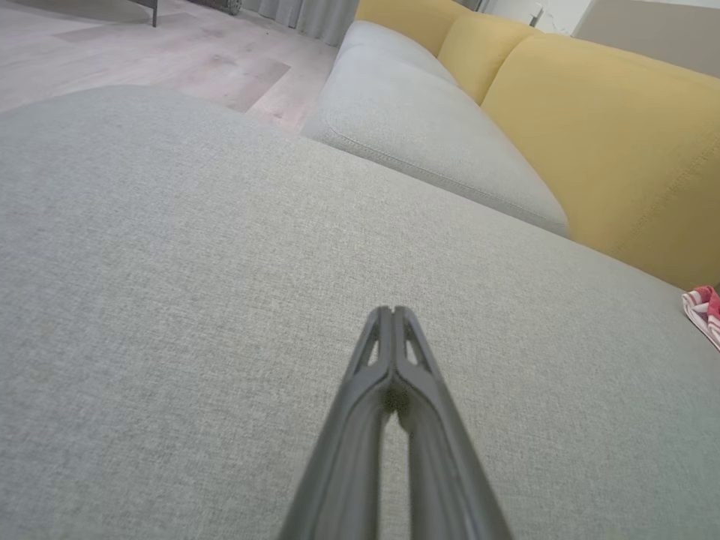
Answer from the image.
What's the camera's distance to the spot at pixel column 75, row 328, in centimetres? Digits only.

17.4

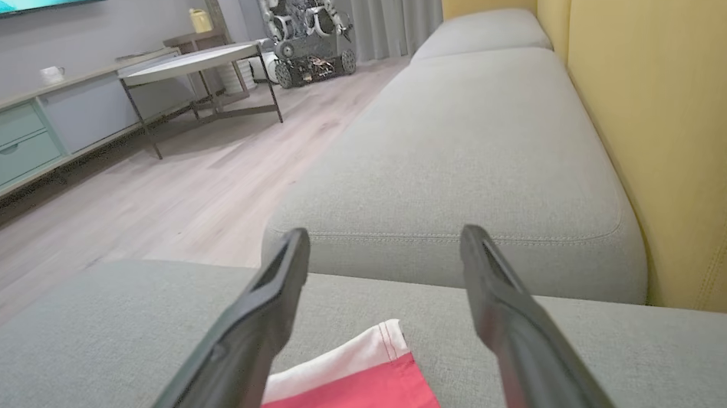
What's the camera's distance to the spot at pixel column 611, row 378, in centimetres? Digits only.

24.8

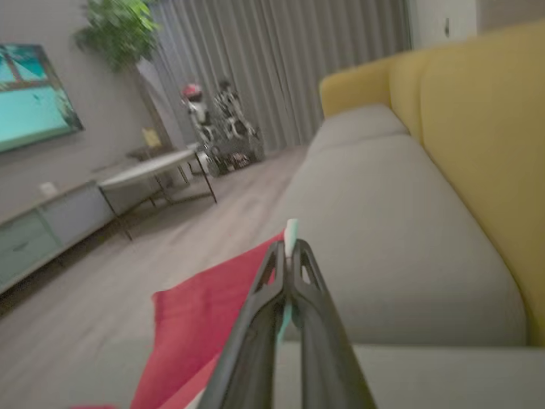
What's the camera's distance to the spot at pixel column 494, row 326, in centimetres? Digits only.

41.2

